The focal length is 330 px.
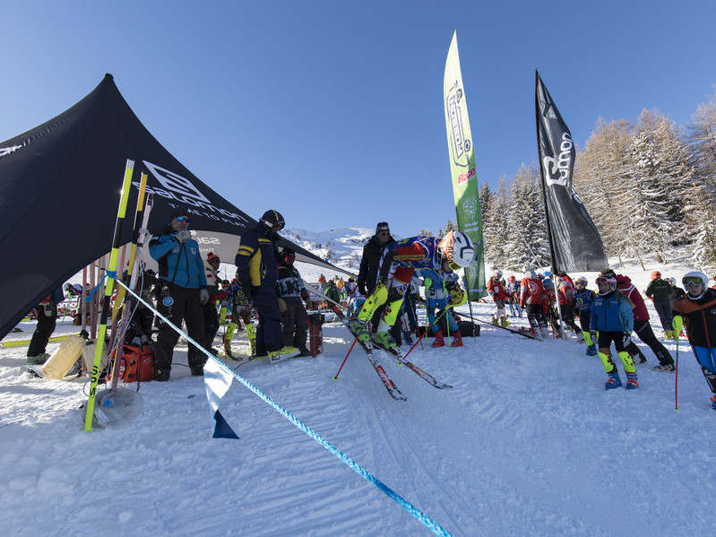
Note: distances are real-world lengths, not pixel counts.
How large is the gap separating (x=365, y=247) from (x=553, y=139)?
5.55 metres

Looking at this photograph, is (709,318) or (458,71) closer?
(709,318)

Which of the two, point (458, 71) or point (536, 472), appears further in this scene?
point (458, 71)

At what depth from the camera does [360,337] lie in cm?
517

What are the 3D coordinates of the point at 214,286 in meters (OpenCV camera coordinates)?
(-2.98, 0.38, 7.07)

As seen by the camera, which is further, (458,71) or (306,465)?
(458,71)

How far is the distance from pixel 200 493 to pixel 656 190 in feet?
127

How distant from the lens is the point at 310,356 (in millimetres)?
5526

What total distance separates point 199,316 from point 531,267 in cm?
855

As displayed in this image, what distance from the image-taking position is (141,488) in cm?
216

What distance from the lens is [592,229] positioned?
7281 millimetres

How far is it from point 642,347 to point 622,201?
30395 millimetres

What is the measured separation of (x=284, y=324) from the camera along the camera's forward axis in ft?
18.7

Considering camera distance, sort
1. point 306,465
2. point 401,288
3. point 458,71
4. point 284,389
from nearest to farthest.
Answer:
point 306,465
point 284,389
point 401,288
point 458,71

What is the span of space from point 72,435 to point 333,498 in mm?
2054

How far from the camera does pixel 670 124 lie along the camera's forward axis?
102 feet

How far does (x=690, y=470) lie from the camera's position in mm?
2786

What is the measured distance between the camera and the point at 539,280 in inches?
351

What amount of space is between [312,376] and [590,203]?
40.3 meters

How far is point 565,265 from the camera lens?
756 centimetres

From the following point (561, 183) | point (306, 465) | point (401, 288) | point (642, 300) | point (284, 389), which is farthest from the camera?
point (561, 183)

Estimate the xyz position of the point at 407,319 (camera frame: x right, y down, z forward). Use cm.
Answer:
(124, 128, 829)

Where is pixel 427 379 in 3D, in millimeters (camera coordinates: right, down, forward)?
(975, 1557, 4650)
